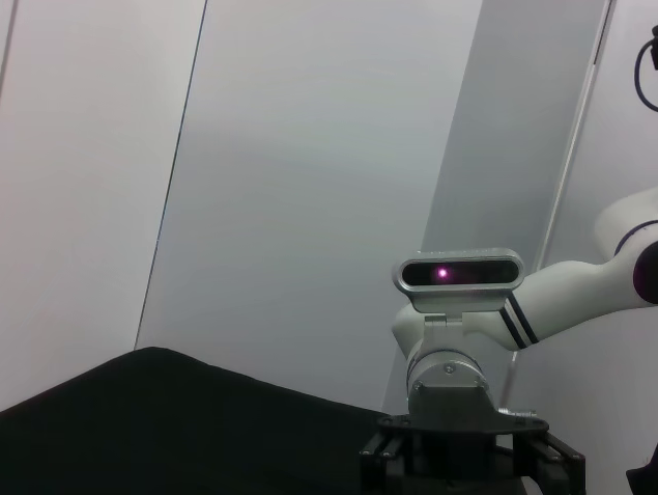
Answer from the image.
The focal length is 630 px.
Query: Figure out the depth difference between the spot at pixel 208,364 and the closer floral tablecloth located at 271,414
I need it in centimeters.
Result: This photo doesn't show any floral tablecloth.
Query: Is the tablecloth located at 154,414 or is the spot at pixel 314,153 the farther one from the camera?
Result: Ranking the tablecloth located at 154,414 and the spot at pixel 314,153 by depth, the farther comes out as the spot at pixel 314,153.
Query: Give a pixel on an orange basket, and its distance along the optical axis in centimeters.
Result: I can't spot any orange basket.
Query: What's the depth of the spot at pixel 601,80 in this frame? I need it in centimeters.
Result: The spot at pixel 601,80 sits 142.9 cm from the camera.
